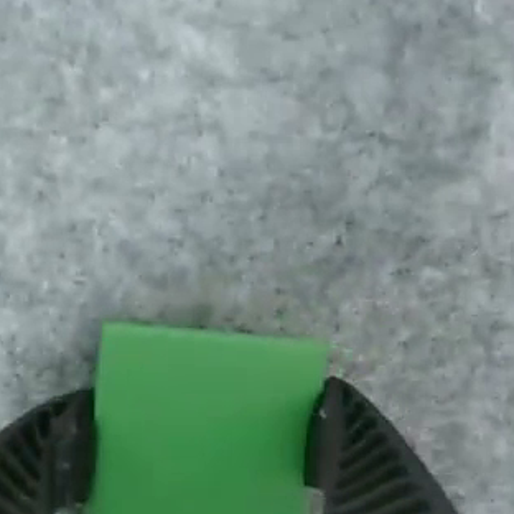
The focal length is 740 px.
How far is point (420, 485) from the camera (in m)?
0.098
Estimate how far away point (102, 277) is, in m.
0.120
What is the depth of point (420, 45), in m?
0.128
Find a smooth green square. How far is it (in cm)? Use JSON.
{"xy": [203, 412], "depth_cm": 11.5}
